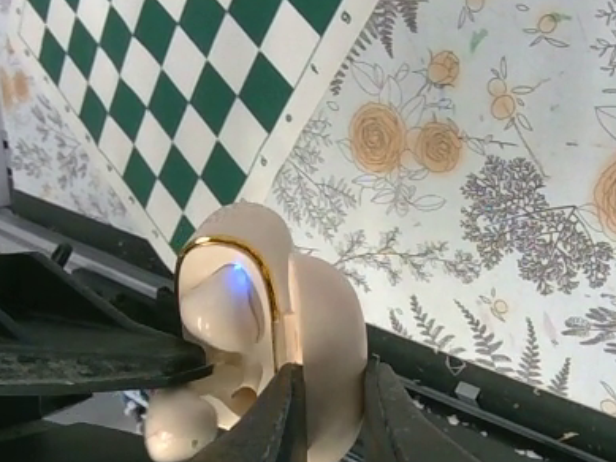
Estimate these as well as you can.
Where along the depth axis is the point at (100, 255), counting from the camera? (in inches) That's 25.0in.
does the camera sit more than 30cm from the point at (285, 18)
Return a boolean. true
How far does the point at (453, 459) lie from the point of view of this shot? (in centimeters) 8.7cm, roughly.
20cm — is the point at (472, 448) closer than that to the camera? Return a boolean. false
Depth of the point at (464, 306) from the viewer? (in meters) The depth is 0.371m.
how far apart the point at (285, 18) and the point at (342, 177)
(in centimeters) Best guess: 10.0cm.
